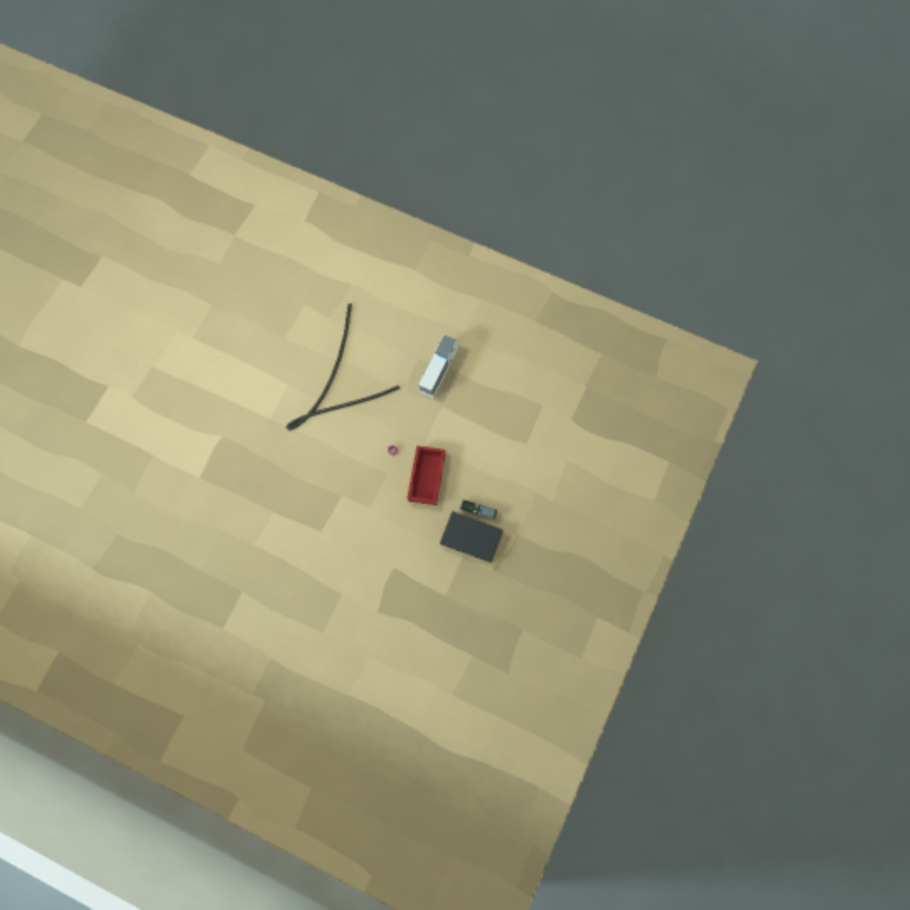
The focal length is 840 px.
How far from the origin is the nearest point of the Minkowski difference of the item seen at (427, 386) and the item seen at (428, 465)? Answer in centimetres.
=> 7.8
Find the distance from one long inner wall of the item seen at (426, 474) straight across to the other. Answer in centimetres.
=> 3.2
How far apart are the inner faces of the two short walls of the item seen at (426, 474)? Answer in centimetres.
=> 6.9
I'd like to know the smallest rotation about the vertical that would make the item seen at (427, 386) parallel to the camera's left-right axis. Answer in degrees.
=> 65
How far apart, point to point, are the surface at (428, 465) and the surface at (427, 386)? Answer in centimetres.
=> 11.2
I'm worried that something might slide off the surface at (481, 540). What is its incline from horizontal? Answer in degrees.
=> 0
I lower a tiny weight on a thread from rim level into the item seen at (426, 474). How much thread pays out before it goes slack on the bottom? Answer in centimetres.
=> 1.3
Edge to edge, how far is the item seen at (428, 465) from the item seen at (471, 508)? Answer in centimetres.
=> 3.4
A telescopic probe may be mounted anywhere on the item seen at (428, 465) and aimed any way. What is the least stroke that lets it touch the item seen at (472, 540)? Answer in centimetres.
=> 2.5
